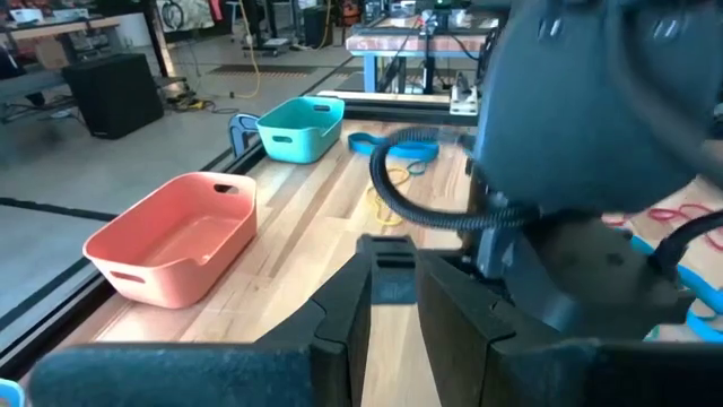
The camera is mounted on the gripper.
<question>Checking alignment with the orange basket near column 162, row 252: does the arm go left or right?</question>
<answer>Left</answer>
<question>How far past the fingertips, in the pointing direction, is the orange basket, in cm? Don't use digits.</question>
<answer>Twenty-five centimetres</answer>
